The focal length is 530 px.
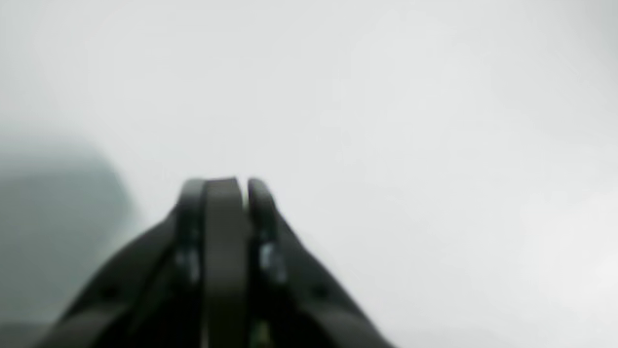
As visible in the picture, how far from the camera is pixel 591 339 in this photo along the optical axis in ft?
0.503

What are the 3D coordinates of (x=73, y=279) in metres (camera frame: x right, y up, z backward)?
(-0.072, -0.032, -0.151)

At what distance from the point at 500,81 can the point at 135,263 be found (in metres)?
0.114

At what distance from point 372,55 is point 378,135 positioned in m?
0.022

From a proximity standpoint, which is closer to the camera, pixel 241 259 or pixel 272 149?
pixel 241 259

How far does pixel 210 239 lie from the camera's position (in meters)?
0.095

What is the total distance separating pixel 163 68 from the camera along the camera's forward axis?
155 millimetres

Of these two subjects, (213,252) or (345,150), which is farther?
(345,150)

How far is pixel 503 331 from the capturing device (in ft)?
0.502

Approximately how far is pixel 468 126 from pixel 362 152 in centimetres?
2.9

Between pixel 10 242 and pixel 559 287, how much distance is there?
0.524 ft

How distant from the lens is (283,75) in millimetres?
156

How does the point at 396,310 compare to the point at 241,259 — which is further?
the point at 396,310

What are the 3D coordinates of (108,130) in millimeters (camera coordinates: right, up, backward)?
(-61, 13, -154)

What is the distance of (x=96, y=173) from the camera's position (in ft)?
0.504

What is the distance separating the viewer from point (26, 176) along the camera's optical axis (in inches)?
6.03

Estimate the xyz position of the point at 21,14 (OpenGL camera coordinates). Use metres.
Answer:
(-0.089, 0.050, -0.156)

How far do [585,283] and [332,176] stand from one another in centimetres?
7.3

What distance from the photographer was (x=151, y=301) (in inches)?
3.16

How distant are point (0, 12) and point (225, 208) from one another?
11.1 cm

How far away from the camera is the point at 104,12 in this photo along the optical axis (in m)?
0.156
